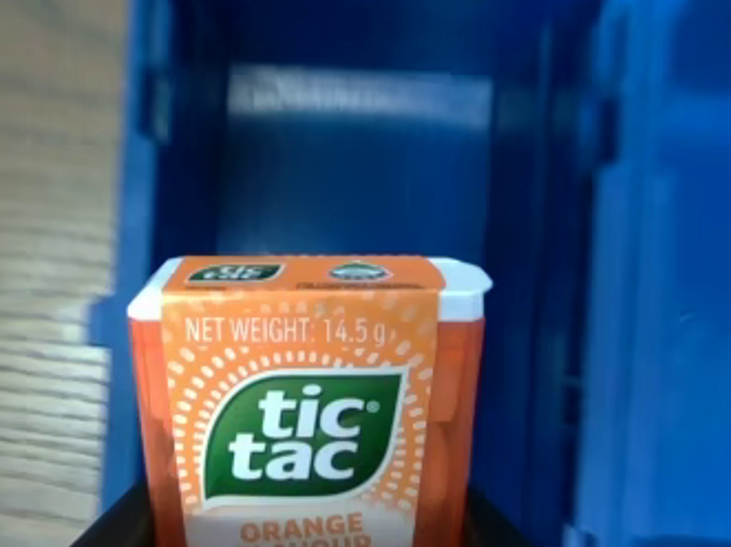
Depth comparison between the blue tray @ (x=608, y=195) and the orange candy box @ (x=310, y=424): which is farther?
blue tray
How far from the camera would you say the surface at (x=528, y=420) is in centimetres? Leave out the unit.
17.2
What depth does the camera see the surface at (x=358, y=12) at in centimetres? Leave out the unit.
16.4
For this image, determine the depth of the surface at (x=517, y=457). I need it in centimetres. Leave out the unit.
17.7
